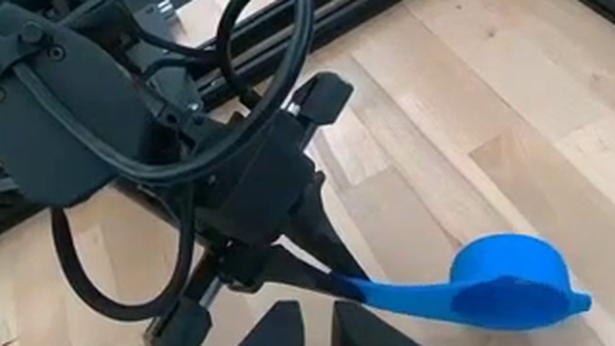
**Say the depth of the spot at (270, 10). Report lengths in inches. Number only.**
23.6

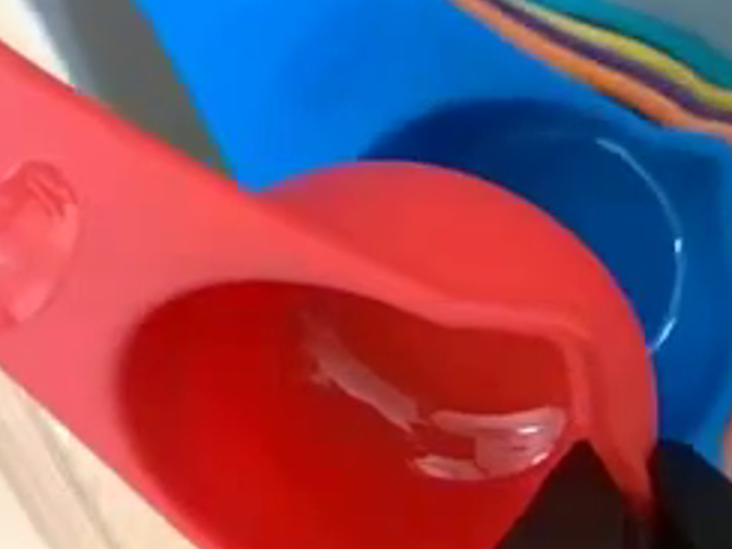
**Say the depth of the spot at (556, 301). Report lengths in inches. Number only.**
3.8

